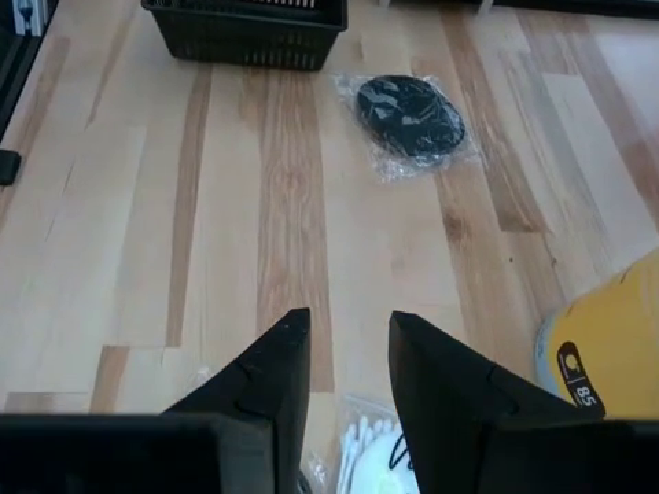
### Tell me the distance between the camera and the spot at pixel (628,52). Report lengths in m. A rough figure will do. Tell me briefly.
Looks like 0.48 m.

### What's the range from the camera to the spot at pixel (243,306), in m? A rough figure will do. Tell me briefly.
Estimated at 0.27 m.

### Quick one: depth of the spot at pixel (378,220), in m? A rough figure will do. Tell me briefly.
0.32 m or so.

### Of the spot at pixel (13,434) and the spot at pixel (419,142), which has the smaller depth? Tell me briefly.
It looks like the spot at pixel (13,434) is nearer.

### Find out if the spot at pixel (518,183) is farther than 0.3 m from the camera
Yes

